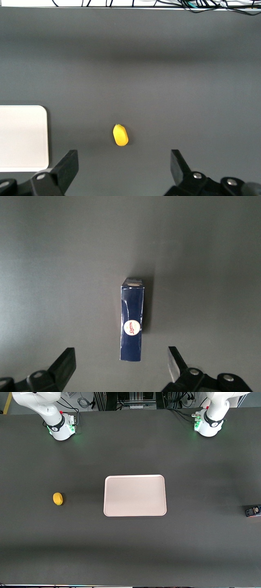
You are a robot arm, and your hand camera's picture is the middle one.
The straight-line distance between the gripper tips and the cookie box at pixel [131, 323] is 12.1cm.
